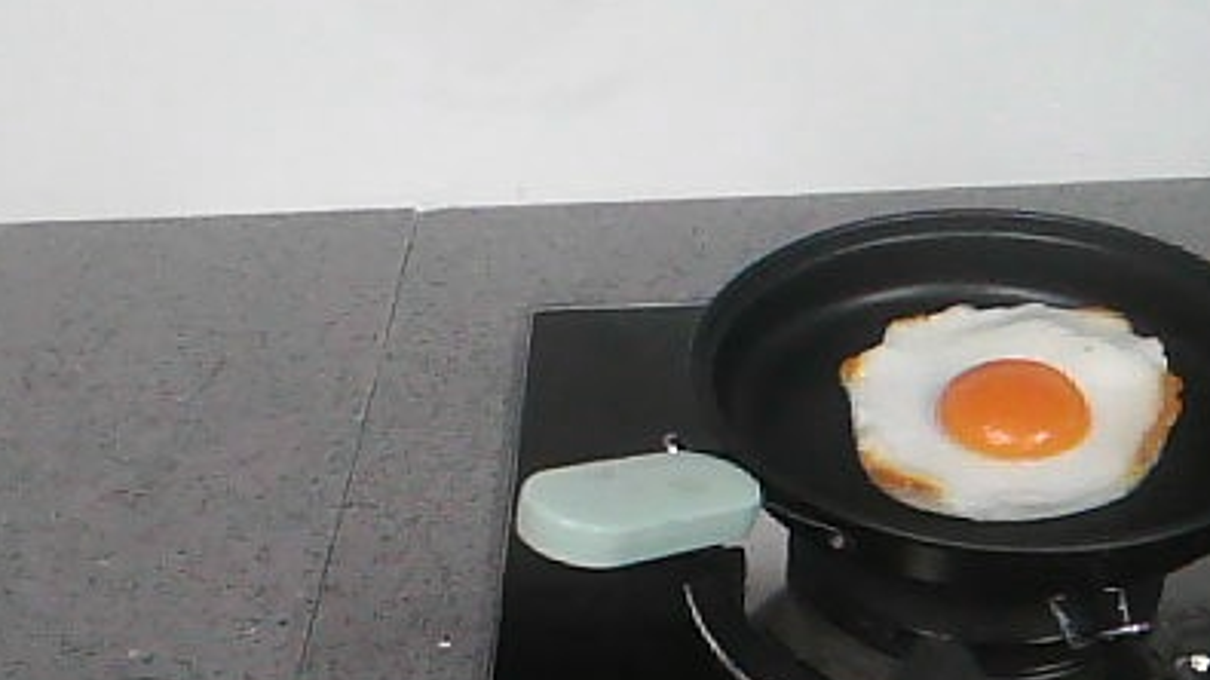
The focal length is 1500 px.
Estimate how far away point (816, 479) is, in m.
0.408
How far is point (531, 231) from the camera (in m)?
0.683
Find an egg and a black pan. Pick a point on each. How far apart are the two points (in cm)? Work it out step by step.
Egg: pixel (1003, 415), depth ≈ 40.9 cm
Black pan: pixel (819, 301), depth ≈ 46.9 cm
Offset across the image ≈ 5.4 cm
Depth offset = 46.9 - 40.9 = 6.0 cm
Total distance = sqrt(offset across the image^2 + depth offset^2) = sqrt(5.4^2 + 6.0^2) = 8.1 cm
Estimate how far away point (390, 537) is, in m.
0.512
